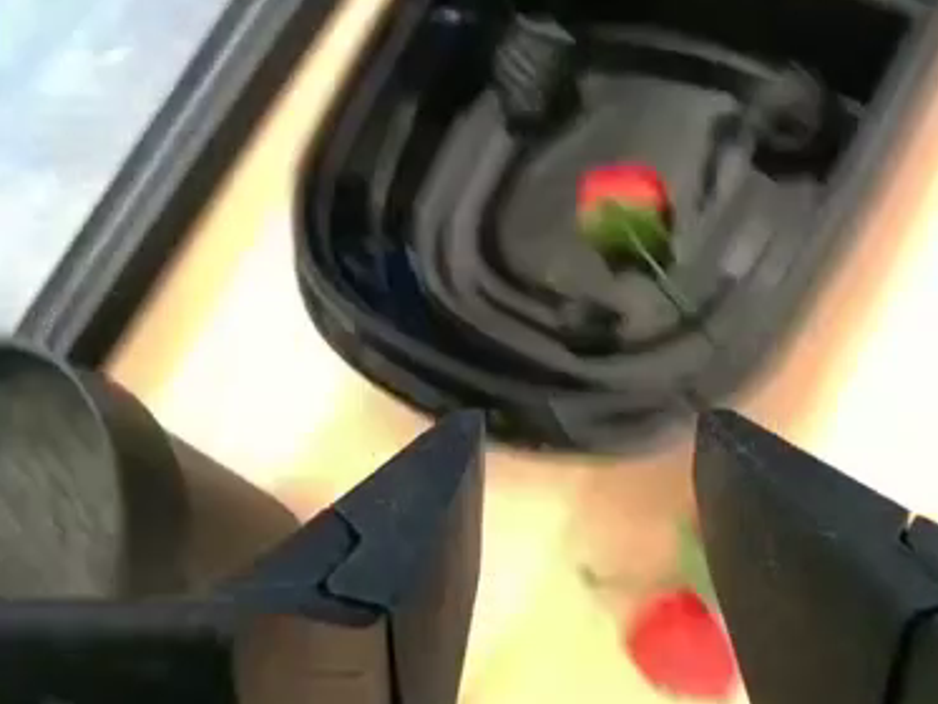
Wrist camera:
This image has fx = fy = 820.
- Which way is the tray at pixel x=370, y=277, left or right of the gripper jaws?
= left
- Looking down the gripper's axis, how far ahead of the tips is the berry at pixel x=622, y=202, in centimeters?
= 12.7
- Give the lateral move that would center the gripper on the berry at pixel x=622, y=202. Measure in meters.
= right: 0.023
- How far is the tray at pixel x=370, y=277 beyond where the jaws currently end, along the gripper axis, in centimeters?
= 13.7
